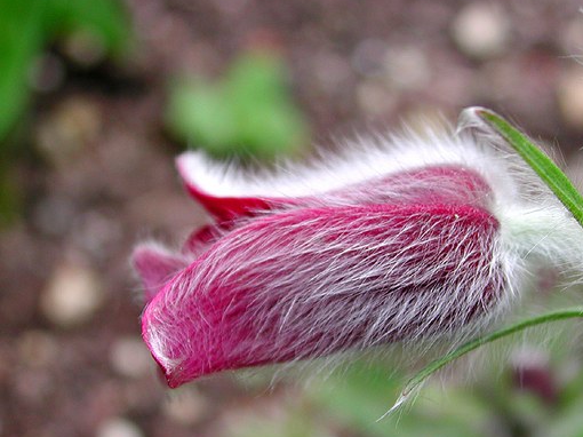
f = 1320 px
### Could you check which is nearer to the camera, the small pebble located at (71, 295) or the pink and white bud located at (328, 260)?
The pink and white bud, by the look of it.

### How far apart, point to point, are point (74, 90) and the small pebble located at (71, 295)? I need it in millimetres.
My estimate is 42 mm.

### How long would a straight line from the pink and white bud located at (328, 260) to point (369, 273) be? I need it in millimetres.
approx 4 mm

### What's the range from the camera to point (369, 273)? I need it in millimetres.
I'd estimate 117 mm.

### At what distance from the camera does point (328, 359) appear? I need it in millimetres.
Close to 119 mm.

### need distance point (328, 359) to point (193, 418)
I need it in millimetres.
Roughly 89 mm.

